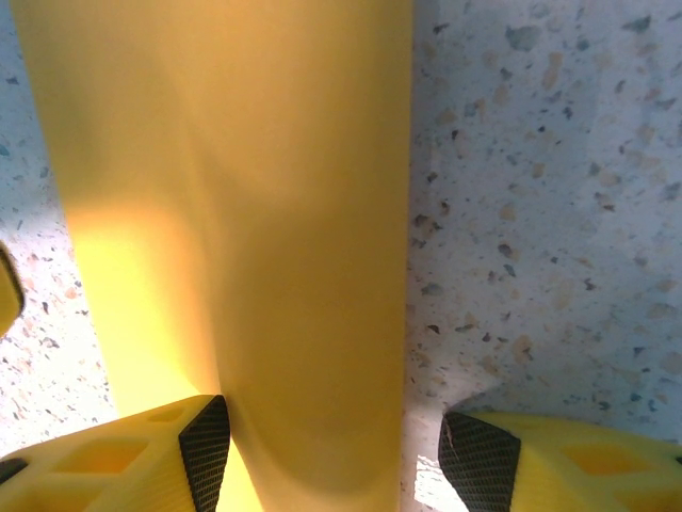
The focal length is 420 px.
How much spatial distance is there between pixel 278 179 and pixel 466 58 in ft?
0.12

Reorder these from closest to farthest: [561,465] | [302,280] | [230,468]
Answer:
[561,465]
[302,280]
[230,468]

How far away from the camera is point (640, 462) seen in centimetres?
6.1

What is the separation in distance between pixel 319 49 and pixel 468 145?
0.03 meters

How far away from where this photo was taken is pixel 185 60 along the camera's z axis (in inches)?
3.08

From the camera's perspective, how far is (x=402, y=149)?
0.07 meters

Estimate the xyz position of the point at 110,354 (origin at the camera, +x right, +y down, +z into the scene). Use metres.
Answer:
(-0.063, 0.026, 0.113)

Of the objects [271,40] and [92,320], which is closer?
[271,40]

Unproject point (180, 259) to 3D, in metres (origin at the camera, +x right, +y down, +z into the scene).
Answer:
(-0.037, 0.000, 0.094)

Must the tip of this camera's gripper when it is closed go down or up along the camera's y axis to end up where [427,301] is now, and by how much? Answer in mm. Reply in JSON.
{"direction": "up", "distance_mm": 27}

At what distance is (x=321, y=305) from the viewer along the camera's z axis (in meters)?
0.08

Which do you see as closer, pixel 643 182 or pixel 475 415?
pixel 643 182

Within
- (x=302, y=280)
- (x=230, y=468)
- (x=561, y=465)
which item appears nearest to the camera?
(x=561, y=465)

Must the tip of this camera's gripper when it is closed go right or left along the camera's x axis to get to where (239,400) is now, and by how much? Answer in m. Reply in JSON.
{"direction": "left", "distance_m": 0.026}

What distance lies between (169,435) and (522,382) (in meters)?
0.07

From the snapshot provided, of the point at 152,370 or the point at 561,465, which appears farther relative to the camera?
the point at 152,370

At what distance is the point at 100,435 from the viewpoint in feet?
0.23

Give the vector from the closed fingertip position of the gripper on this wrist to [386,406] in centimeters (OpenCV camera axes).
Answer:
(0.8, -0.3, -0.3)

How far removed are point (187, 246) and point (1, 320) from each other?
35mm

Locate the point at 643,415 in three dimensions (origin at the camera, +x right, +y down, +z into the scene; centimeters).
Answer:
(5.4, 2.8, 7.5)

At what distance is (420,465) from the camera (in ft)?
0.31

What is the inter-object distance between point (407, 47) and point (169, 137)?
5.0 centimetres

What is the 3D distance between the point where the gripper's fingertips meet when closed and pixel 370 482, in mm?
18

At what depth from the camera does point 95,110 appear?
0.09 m

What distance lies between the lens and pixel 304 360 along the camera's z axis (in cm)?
8.9

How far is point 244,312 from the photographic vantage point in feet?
0.30
